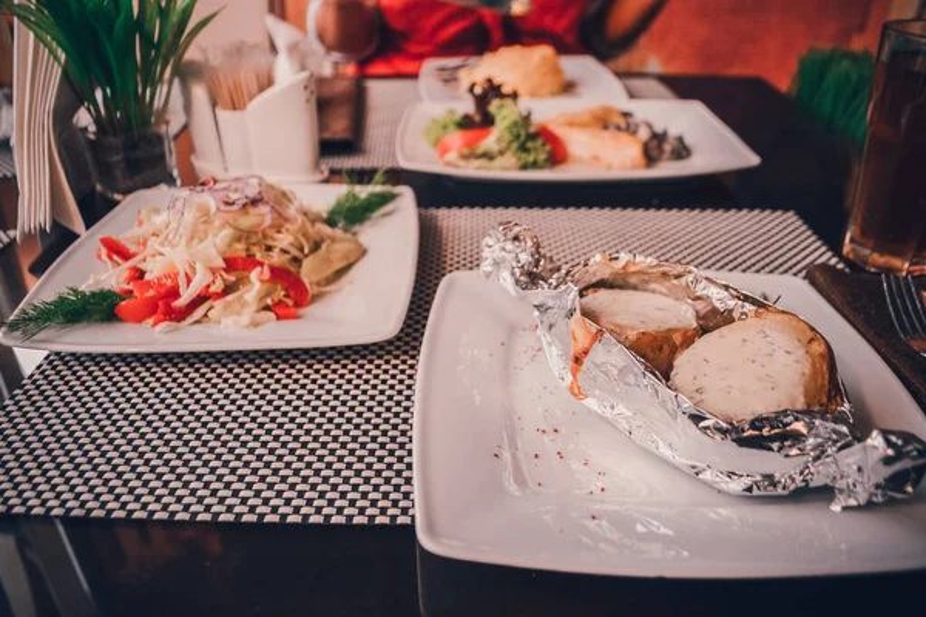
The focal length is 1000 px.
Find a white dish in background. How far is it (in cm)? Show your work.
Location: (655, 111)
Edges: (395, 145), (757, 155)
Size in pixels = sqrt((757 - 395)^2 + (155 - 145)^2) = 362 px
True size ≈ 27.7 cm
Depth = focal length * true size / size in pixels = 1000 * 27.7 / 362 = 76.5 cm
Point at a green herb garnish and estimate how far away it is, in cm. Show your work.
Location: (360, 202)
Edges: (327, 224), (388, 184)
Size in pixels = sqrt((388 - 327)^2 + (224 - 184)^2) = 73 px
True size ≈ 4.6 cm
Depth = focal length * true size / size in pixels = 1000 * 4.6 / 73 = 63.0 cm
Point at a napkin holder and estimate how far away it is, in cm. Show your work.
Location: (258, 131)
Edges: (190, 124), (318, 139)
Size in pixels = sqrt((318 - 190)^2 + (139 - 124)^2) = 129 px
True size ≈ 9.0 cm
Depth = focal length * true size / size in pixels = 1000 * 9.0 / 129 = 69.8 cm
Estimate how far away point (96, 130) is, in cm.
66.2
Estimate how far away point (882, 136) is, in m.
0.59
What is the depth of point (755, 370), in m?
0.45
